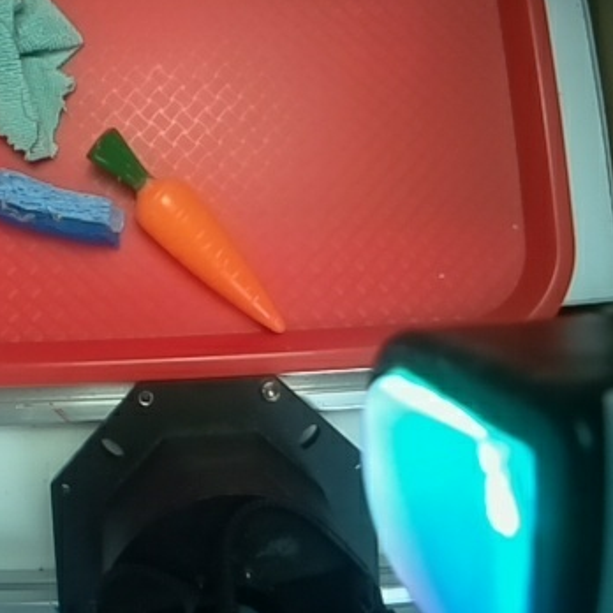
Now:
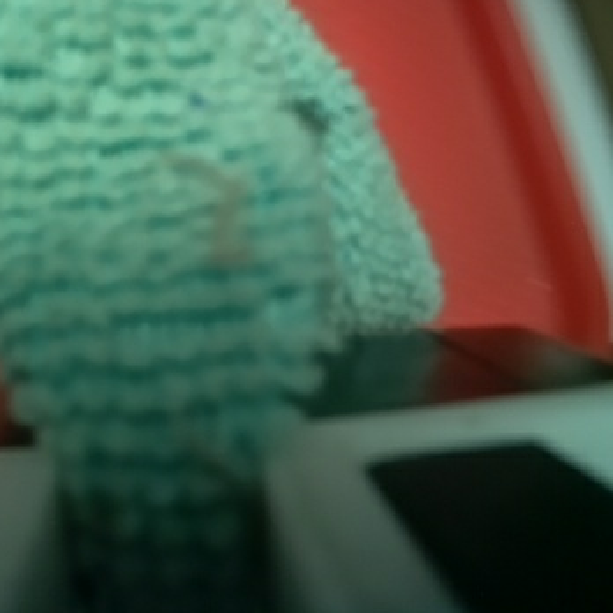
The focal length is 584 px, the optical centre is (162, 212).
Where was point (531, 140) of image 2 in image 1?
[526, 104]
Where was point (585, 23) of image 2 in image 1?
[598, 34]
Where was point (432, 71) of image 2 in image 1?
[464, 39]
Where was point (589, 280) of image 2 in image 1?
[548, 222]
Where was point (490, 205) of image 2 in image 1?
[485, 151]
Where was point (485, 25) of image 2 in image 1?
[513, 13]
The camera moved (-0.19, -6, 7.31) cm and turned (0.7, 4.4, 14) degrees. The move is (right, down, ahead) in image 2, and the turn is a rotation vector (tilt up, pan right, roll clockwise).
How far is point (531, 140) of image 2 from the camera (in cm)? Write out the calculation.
Same point in image 1: (526, 104)
Lens distortion: too large to triangulate
Depth by eye ≈ 21.4 cm
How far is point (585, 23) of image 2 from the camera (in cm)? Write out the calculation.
Same point in image 1: (598, 34)
Lens distortion: too large to triangulate
Depth by eye ≈ 23.4 cm
